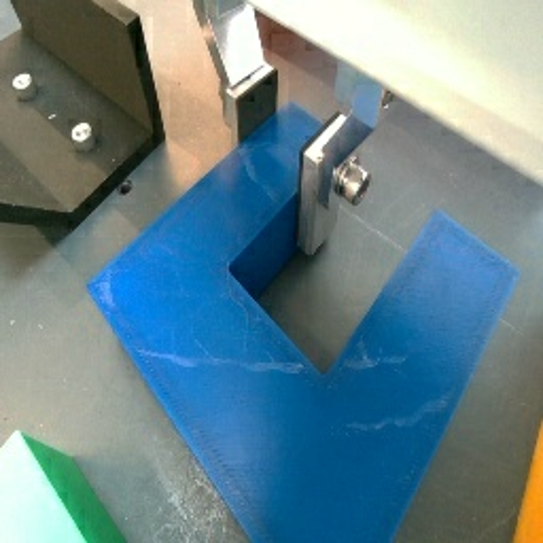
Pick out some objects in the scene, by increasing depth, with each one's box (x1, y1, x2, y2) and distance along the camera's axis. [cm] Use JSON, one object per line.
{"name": "green block", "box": [0, 433, 125, 543], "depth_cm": 8.2}
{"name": "black metal bracket", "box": [0, 0, 165, 227], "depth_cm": 18.6}

